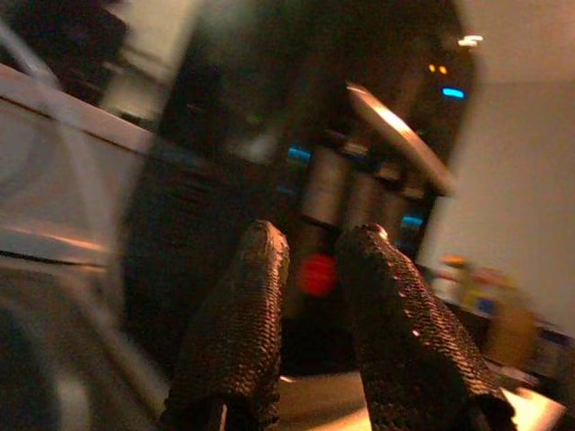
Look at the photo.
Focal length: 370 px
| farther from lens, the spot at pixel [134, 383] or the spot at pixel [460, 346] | The spot at pixel [134, 383] |
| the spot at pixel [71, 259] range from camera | 20.1 in |
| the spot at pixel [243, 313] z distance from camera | 2.5 in |
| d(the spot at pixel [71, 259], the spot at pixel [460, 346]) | 22.3 in |
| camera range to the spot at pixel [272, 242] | 3.5 in |
